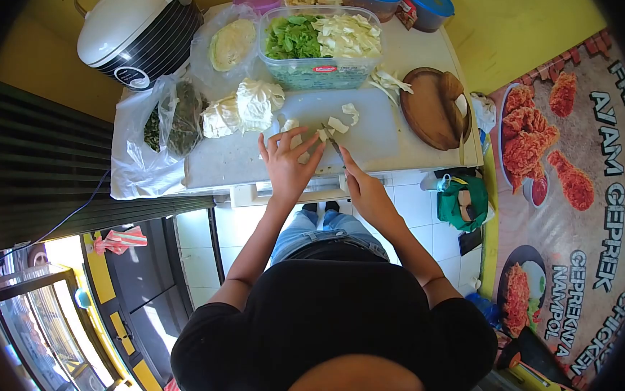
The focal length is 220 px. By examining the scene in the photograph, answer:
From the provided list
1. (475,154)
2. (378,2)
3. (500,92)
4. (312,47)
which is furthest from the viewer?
(500,92)

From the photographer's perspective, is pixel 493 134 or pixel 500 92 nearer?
pixel 500 92

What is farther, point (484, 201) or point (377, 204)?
point (484, 201)

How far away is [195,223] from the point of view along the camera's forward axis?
130.5 cm

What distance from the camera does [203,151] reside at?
15.91 inches

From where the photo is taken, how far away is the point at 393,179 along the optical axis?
4.458 feet

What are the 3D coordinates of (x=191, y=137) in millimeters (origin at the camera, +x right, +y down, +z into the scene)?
(-232, -111, 369)

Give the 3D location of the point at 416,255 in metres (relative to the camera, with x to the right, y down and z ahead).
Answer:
(0.183, 0.106, 0.352)

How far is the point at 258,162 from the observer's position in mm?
411

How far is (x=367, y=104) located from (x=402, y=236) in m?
0.262

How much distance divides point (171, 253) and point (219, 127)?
120.7cm

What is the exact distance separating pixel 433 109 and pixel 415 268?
1.099 feet

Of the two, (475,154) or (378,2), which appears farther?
(475,154)

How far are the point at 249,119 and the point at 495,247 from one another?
72.99 inches

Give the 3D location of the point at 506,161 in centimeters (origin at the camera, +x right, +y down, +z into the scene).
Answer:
(133.8, -22.0, 107.1)

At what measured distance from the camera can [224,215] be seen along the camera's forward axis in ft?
4.409

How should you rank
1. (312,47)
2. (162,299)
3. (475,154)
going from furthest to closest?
(162,299) > (475,154) > (312,47)

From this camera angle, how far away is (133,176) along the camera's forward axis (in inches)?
15.26

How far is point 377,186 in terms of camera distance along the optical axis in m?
0.354

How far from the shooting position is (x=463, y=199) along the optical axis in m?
1.144

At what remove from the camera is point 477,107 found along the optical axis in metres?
1.023

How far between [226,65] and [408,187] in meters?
1.330

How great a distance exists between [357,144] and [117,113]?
1.990 ft
